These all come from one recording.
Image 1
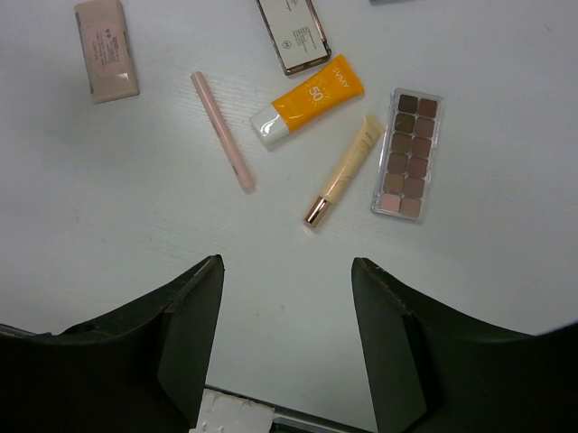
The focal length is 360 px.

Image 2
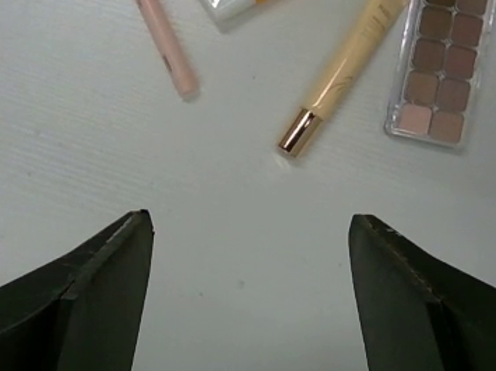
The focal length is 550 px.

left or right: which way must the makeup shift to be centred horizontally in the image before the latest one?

Right.

